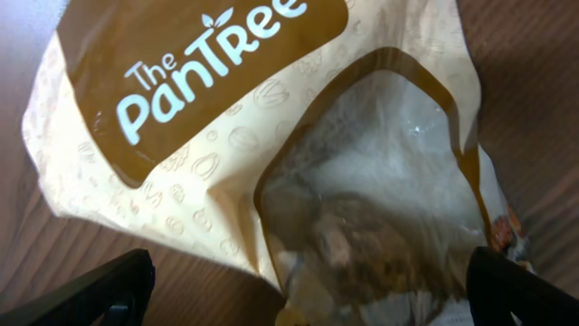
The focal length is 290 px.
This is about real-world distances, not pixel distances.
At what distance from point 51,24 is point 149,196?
78mm

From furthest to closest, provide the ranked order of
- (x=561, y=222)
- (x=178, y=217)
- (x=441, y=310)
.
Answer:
(x=561, y=222) > (x=441, y=310) > (x=178, y=217)

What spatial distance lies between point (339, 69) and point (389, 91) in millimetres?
26

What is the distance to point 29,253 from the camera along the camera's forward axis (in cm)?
13.4

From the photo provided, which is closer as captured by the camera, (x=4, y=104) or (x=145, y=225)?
(x=145, y=225)

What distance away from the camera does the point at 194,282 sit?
139 mm

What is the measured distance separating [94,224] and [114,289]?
6.5cm

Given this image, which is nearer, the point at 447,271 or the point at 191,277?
the point at 447,271

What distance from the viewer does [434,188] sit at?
0.343 ft

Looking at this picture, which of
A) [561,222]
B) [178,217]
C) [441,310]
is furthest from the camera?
[561,222]

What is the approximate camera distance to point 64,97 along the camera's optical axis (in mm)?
83

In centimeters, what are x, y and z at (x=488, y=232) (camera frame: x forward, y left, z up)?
(10.8, -7.4, -2.6)

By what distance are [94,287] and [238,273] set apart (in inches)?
2.87

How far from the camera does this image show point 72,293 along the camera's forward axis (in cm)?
6.5

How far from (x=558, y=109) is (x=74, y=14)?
168 mm

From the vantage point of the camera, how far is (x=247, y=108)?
0.212 feet

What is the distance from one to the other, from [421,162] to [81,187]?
10.7cm

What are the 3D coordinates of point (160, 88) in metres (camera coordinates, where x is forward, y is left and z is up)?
(0.073, 0.033, 0.019)

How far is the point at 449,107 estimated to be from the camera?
0.10m

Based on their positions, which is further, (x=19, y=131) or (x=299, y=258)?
(x=19, y=131)

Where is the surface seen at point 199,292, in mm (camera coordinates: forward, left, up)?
(141, 44, -62)

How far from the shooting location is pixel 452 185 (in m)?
0.11

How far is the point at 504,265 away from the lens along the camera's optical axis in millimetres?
77
